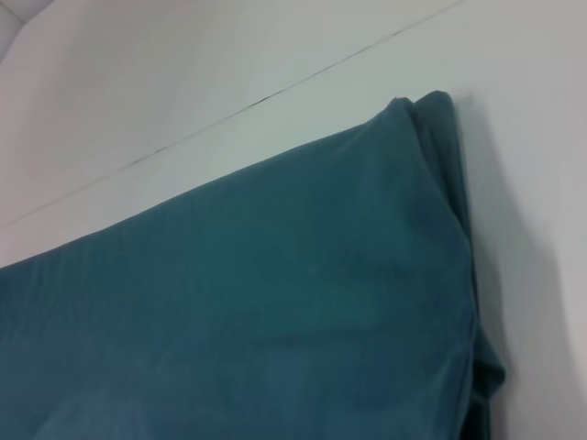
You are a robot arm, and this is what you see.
Camera-wise, point x=76, y=295 or point x=470, y=87, which is closer?
Point x=470, y=87
Which is nearer to us in this shot, point x=526, y=68 or point x=488, y=424?
Point x=488, y=424
In three-dimensional space, how far apart are point x=344, y=301 and point x=488, y=424?
84 mm
What is the depth value of point x=322, y=264?
282 mm
How far back from point x=344, y=301 is point x=72, y=82 along the optical axis?
464 mm
For the log: distance between point x=76, y=295 and point x=322, y=264?
229 mm
